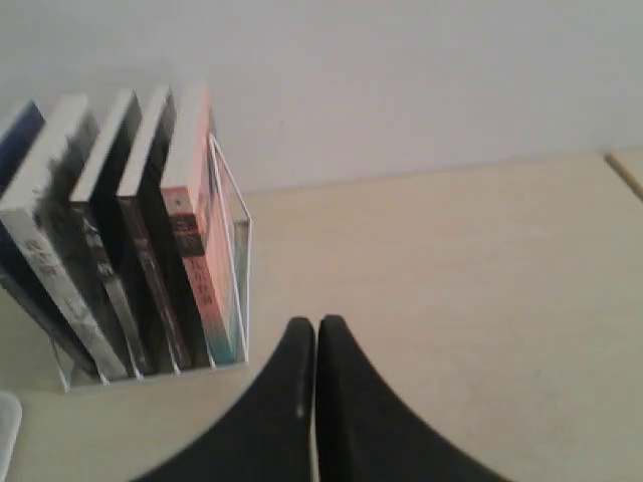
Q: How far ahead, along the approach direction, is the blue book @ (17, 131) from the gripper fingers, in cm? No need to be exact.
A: 29 centimetres along the approach axis.
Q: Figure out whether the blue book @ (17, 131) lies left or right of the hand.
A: Confirmed: left.
